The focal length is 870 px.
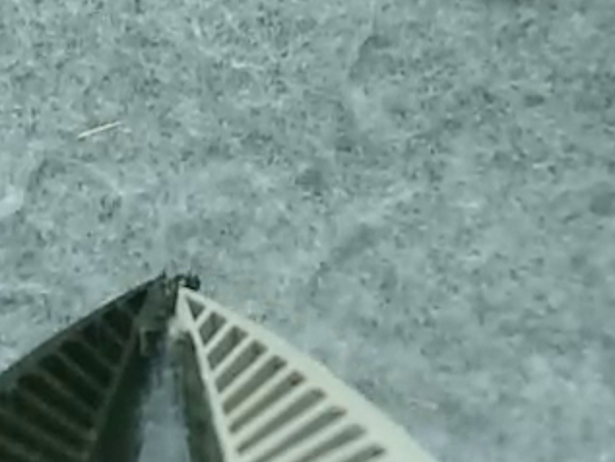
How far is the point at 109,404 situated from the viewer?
10.2 cm

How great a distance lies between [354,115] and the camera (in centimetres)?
13.8

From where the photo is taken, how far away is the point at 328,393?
10.3 cm

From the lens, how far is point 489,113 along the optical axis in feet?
0.451

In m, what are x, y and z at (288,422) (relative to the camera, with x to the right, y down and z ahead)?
(-0.002, 0.021, 0.099)

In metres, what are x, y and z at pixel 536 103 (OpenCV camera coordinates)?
(0.034, -0.019, 0.137)

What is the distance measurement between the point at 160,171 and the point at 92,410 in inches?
1.92

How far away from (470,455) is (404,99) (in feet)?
0.176

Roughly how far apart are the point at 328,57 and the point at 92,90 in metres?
0.039

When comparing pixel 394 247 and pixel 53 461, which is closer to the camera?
pixel 53 461

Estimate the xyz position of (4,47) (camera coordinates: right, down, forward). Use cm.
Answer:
(-5.1, -3.1, 14.1)

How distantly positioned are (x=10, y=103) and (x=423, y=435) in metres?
0.084

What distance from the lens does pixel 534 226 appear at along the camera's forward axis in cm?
13.7

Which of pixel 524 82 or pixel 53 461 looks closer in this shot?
pixel 53 461

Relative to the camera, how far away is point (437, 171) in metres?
0.138

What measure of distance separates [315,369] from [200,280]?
37mm

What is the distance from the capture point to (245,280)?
13.8cm

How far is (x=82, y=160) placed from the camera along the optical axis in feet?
0.457

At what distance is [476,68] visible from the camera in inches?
5.43
